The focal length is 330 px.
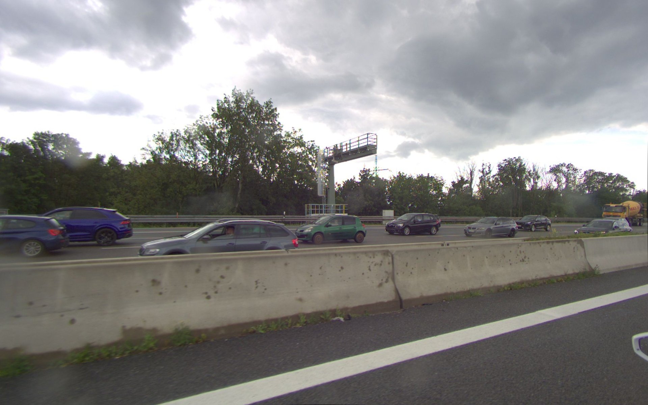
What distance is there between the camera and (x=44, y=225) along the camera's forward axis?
1163cm

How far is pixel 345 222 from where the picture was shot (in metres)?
17.8

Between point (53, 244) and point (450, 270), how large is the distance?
1315 cm

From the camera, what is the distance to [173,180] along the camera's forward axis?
55805 millimetres

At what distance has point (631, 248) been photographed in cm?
962

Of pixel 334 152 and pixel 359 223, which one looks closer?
pixel 359 223

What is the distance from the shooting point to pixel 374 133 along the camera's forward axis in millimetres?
30103

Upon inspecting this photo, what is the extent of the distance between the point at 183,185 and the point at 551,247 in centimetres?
5584

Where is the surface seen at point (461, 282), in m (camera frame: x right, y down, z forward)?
(2.36, 1.31, 5.80)

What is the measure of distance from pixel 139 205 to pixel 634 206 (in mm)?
74897

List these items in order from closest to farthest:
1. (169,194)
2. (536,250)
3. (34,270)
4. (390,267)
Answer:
1. (390,267)
2. (34,270)
3. (536,250)
4. (169,194)

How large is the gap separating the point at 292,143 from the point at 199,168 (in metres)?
17.6

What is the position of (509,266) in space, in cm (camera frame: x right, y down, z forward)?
(370, 119, 670)

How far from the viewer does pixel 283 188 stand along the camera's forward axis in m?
62.6

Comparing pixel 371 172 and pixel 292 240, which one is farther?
pixel 371 172

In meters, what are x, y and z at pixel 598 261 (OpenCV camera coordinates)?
(6.84, 1.37, 8.35)

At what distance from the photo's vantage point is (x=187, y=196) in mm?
55409

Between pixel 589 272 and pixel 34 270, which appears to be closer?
pixel 34 270

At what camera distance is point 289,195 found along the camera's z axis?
63062mm

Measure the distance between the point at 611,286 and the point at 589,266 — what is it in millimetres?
1856

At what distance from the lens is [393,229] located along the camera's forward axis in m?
24.5

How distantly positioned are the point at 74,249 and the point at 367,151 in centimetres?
2320

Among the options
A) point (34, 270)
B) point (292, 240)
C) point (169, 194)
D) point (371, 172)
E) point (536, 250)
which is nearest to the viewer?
point (34, 270)
